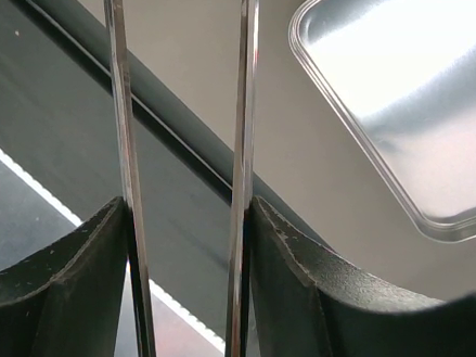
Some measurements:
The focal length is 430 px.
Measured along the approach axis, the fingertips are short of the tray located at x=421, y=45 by 114mm.
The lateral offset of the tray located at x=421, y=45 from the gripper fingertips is 129mm to the right.
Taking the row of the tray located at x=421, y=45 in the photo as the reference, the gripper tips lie below it.
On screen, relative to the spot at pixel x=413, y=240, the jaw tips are higher.
